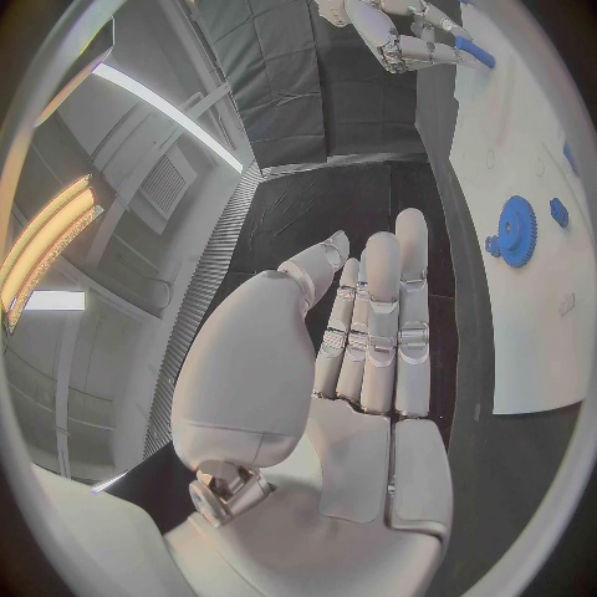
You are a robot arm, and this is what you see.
[request] Q: distance between the point at x=260, y=121 and the point at x=156, y=355 in cm? Round it.
[reply] 164
[request] At what distance from the camera does the point at x=327, y=184 appear in cm? Round it.
[reply] 103
[request] Say whether the point at x=260, y=121 is located less than 68 cm from the camera that shot this.
[reply] No
[request] Tell me which of the point at x=234, y=229 and the point at x=310, y=207 is more distant from the lens.
[reply] point at x=234, y=229
[request] How far from the camera would you say the point at x=156, y=355 is in cm? Round it.
[reply] 105
[request] How far is the point at x=185, y=189 from me, looking through this camera in cm? Round it.
[reply] 142
[request] Need depth of the point at x=199, y=248 from the camera. Answer in cm. Round it.
[reply] 135
